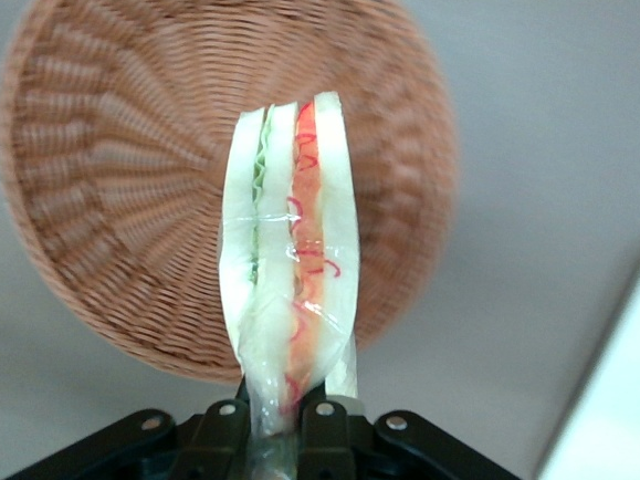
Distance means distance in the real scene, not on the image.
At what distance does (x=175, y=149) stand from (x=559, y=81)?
0.273 metres

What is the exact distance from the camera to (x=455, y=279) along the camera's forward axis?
33.2cm

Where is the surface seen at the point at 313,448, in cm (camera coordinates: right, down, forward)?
(-0.1, 4.7, 9.6)

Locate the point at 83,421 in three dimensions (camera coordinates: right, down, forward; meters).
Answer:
(-0.220, 0.169, 0.398)

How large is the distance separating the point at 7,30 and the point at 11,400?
319 mm

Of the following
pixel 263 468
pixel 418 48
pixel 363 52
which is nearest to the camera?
pixel 263 468

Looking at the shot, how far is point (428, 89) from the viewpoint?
24.0cm

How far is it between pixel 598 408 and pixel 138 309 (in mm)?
379

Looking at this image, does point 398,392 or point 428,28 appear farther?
point 398,392

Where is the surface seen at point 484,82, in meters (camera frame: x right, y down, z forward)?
(0.113, -0.108, 0.292)

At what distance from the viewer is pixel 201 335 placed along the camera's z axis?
1.069ft

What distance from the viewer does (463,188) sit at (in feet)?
1.026

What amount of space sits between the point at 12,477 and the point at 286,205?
0.350 feet

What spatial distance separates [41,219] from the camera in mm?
294

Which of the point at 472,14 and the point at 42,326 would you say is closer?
the point at 472,14

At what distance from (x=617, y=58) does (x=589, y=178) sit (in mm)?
80

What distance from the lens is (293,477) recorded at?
0.401ft

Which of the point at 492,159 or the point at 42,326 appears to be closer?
the point at 492,159

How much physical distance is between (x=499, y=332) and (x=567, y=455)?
0.134 m

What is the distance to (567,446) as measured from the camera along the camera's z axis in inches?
14.36

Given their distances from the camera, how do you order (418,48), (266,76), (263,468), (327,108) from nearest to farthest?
(263,468) → (327,108) → (418,48) → (266,76)

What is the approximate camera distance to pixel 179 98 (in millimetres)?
301

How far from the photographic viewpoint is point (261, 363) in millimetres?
135
